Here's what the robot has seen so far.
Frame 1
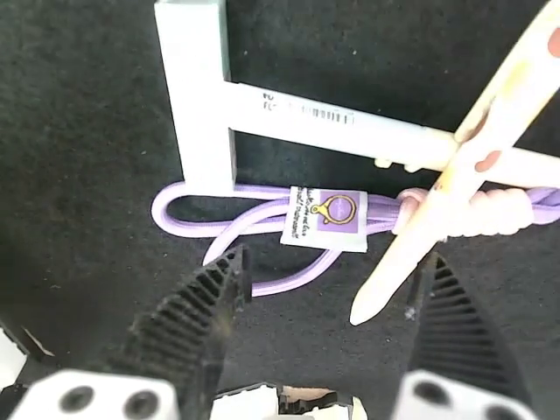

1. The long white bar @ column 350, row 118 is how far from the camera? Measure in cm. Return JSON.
{"value_cm": 11.7}
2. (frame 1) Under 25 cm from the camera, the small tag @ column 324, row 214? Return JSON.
{"value": true}
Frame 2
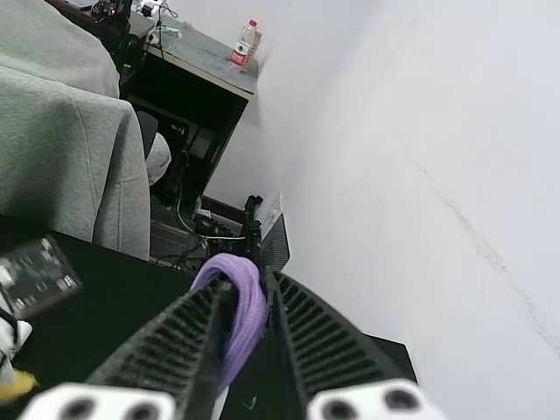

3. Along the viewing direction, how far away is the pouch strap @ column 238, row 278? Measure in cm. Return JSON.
{"value_cm": 12.6}
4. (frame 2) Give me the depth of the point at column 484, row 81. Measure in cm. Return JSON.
{"value_cm": 85.4}
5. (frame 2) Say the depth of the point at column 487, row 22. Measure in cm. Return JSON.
{"value_cm": 91.4}
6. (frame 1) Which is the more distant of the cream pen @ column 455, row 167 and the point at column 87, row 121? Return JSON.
{"value": "point at column 87, row 121"}
